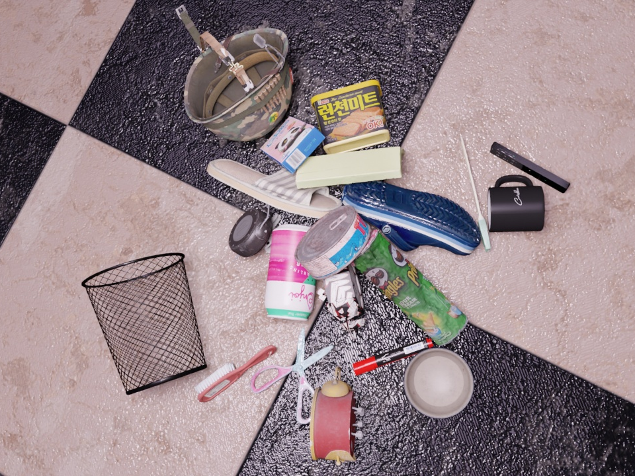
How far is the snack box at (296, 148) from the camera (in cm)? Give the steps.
Opposite edges: (310, 124), (277, 162)
Real size across the view ≈ 9.2 cm
Apparent size = √((310 − 277)² + (162 − 124)²) = 50 px
Focal length ≈ 610 px
Distance from the camera = focal length × real size ÷ apparent size = 610 × 9.2 ÷ 50 = 112.2 cm
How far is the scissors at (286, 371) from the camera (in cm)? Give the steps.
Opposite edges: (333, 346), (296, 416)
Real size across the view ≈ 14.4 cm
Apparent size = √((333 − 296)² + (416 − 346)²) = 79 px
Distance from the camera = focal length × real size ÷ apparent size = 610 × 14.4 ÷ 79 = 111.2 cm
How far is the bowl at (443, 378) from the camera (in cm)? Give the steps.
Opposite edges: (438, 347), (438, 418)
Real size across the view ≈ 12.0 cm
Apparent size = 418 − 347 = 71 px
Distance from the camera = focal length × real size ÷ apparent size = 610 × 12.0 ÷ 71 = 103.1 cm
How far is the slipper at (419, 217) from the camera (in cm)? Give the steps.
Opposite edges: (342, 202), (480, 236)
Real size across the view ≈ 25.2 cm
Apparent size = √((480 − 342)² + (236 − 202)²) = 142 px
Distance from the camera = focal length × real size ÷ apparent size = 610 × 25.2 ÷ 142 = 108.3 cm
